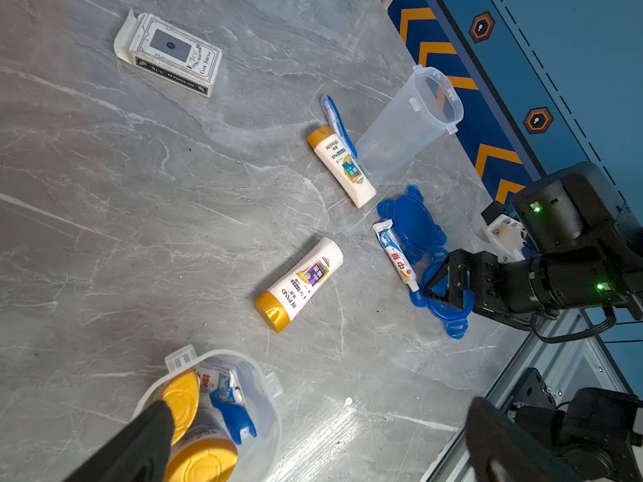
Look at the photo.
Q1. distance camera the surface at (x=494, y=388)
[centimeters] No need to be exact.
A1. Approximately 46 cm.

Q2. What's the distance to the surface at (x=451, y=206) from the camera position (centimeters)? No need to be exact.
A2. Roughly 54 cm.

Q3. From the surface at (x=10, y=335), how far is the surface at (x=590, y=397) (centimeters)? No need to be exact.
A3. Approximately 60 cm.

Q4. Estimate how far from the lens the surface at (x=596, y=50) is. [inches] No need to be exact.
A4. Roughly 19 in.

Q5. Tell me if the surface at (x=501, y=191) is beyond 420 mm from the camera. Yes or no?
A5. Yes

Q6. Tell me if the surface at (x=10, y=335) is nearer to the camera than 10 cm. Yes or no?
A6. No

